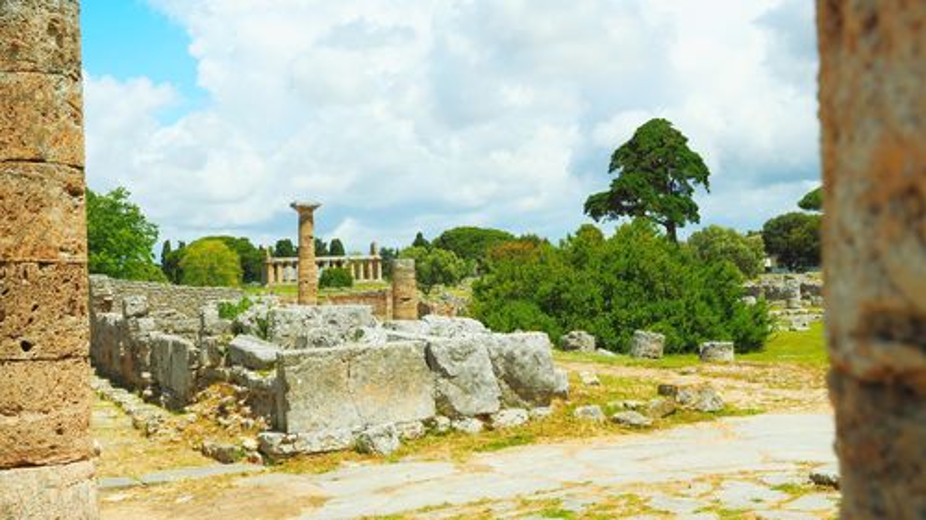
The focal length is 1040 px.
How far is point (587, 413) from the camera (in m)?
12.95
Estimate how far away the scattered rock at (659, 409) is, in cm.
1305.5
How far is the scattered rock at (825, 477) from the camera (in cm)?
827.0
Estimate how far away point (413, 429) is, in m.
12.16
